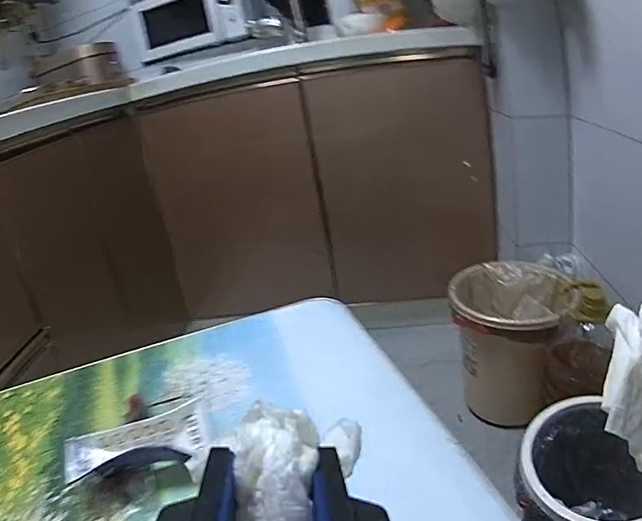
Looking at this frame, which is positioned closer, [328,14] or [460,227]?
[460,227]

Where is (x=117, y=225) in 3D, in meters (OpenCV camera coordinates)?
(-0.472, -0.092, 1.099)

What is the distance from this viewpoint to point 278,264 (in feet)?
4.481

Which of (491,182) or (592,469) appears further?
(491,182)

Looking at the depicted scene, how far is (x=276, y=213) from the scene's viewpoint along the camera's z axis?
1307 mm

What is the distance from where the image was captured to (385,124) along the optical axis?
1.193 metres

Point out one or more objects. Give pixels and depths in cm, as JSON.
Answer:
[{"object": "crumpled white tissue", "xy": [276, 481], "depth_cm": 10.2}, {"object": "printed table", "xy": [428, 433], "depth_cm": 38.0}, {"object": "white-rimmed trash bin", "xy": [596, 481], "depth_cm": 64.9}, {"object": "white-and-blue wrapper", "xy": [135, 446], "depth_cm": 36.2}]

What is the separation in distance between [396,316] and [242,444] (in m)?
1.312

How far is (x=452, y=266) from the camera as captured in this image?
4.346 feet

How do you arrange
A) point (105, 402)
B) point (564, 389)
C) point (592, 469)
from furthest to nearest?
point (564, 389) > point (592, 469) > point (105, 402)

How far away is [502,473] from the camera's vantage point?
859 millimetres

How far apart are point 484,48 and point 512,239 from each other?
456 millimetres

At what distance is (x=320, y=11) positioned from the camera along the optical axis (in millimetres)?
1662

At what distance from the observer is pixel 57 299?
0.839 m

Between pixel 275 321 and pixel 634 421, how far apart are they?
478mm

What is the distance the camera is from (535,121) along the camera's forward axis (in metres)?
0.989

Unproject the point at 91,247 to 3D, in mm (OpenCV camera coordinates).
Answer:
(-481, -37, 976)

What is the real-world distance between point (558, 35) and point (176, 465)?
105.5cm
